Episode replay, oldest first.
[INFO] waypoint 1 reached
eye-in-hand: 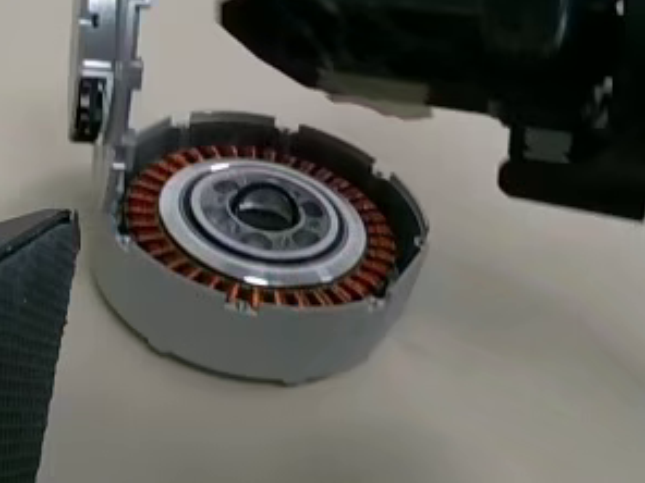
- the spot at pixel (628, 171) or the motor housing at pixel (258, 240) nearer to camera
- The spot at pixel (628, 171)
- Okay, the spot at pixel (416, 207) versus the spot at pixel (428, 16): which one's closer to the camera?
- The spot at pixel (428, 16)
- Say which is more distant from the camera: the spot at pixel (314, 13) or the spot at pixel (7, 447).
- The spot at pixel (314, 13)
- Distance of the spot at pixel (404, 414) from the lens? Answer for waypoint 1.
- ~225mm
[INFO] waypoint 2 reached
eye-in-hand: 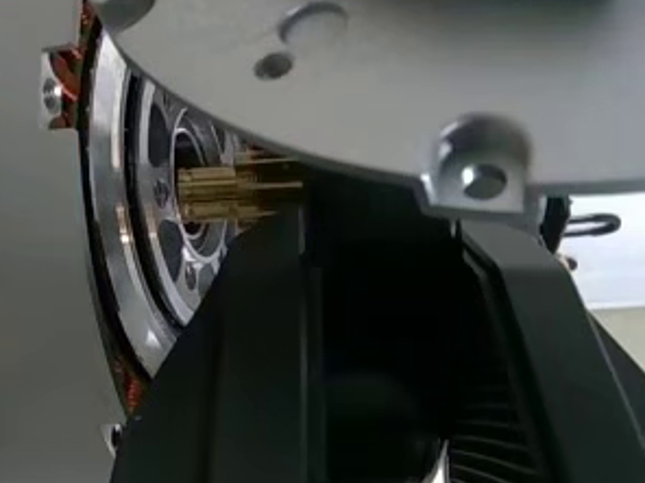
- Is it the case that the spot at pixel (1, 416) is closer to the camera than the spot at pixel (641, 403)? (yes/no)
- No
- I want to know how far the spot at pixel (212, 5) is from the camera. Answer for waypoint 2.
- ~67mm
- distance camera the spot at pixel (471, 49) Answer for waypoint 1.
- ~151mm
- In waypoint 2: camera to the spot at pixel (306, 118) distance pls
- ~60mm
